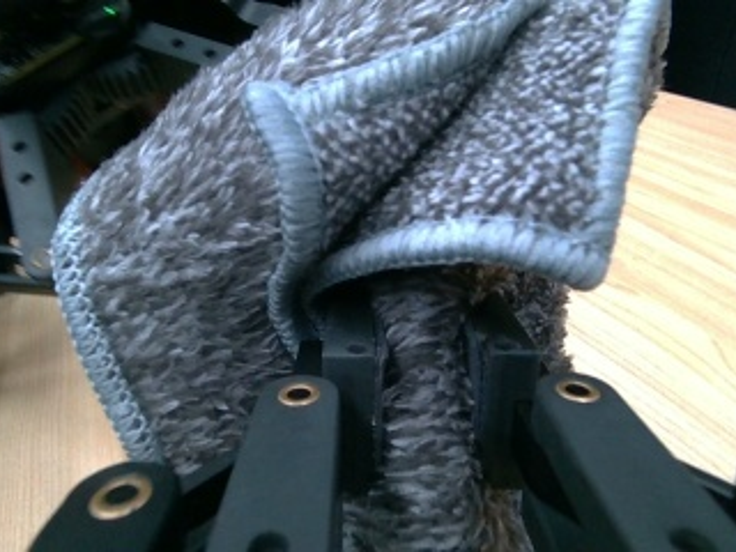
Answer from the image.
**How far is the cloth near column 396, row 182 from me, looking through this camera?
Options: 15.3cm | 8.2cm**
8.2cm

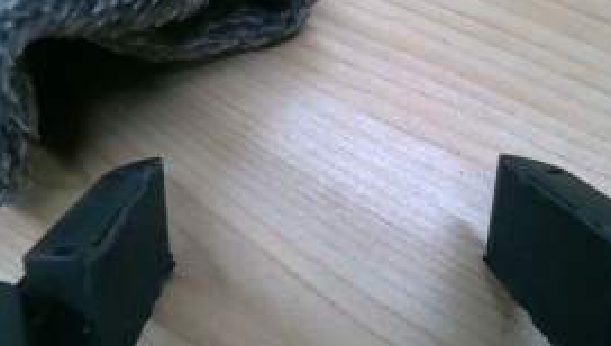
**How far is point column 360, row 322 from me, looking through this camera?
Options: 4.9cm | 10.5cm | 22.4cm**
10.5cm

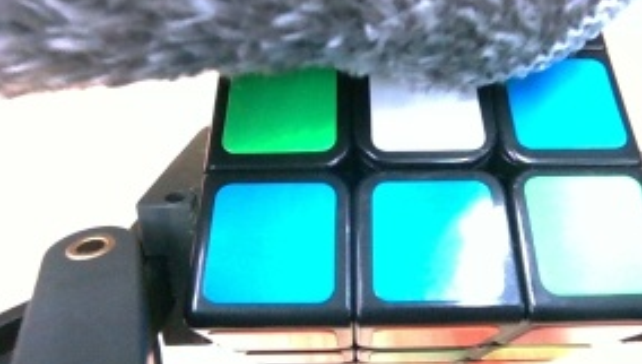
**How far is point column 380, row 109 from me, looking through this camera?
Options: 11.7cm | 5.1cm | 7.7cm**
7.7cm

